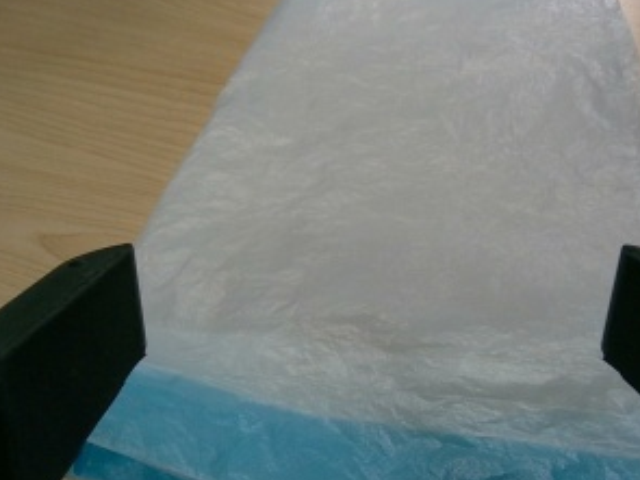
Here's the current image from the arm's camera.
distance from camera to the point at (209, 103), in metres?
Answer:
0.269 metres
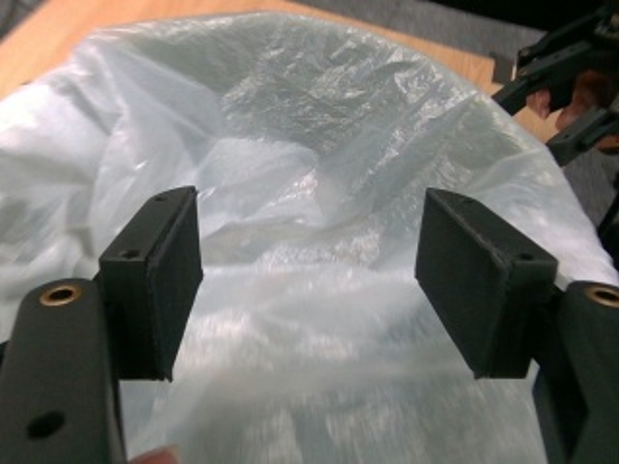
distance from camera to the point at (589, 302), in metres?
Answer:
0.072 metres
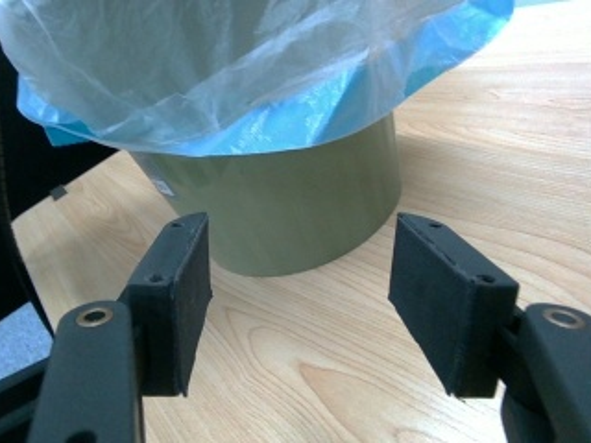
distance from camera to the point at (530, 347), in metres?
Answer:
0.067 metres
